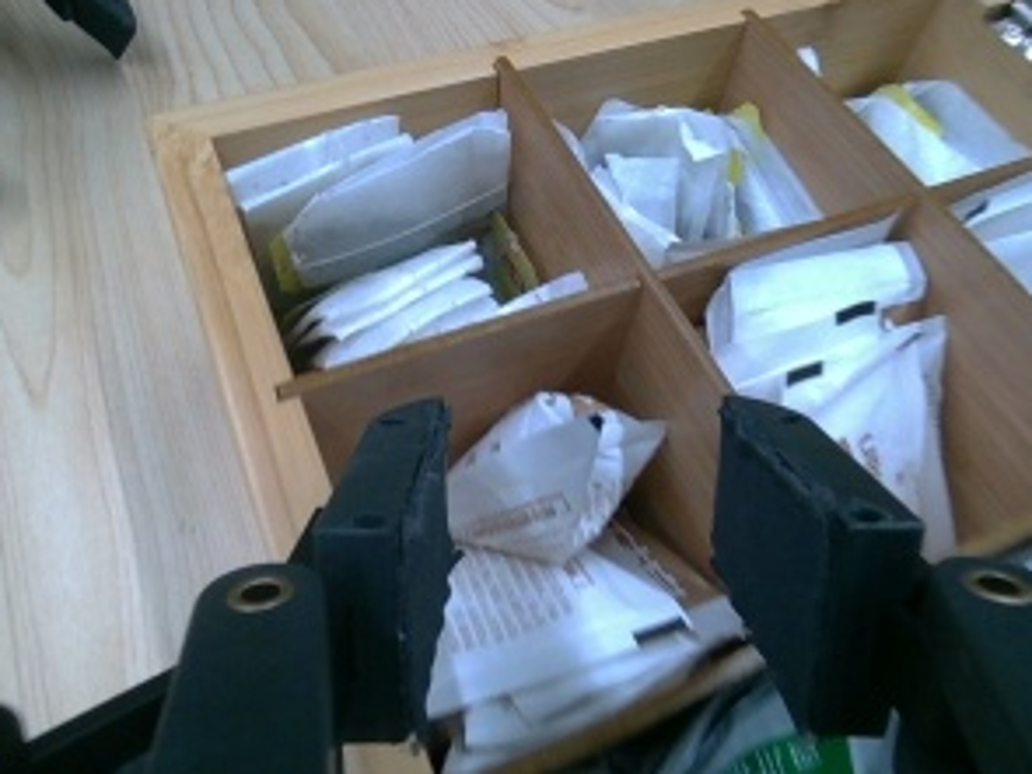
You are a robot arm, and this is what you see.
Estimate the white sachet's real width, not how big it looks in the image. 29 millimeters
